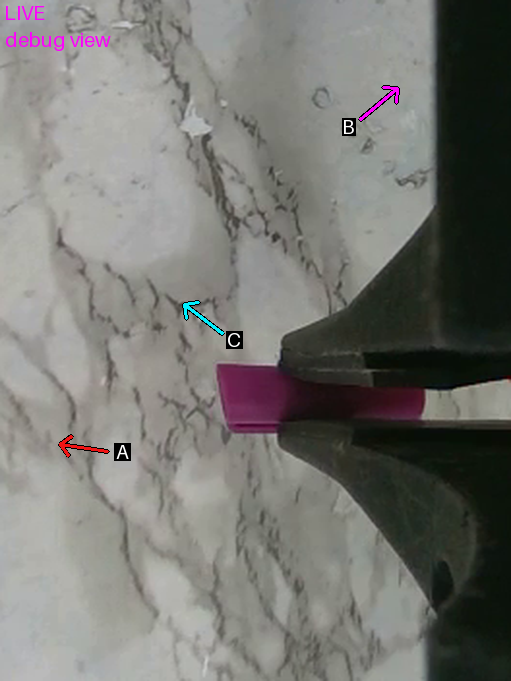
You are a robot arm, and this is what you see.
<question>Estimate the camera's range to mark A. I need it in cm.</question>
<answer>~23 centimeters</answer>
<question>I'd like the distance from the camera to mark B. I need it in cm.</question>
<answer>~22 centimeters</answer>
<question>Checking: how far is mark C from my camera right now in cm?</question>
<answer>~23 centimeters</answer>
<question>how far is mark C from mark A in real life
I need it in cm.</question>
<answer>~6 centimeters</answer>
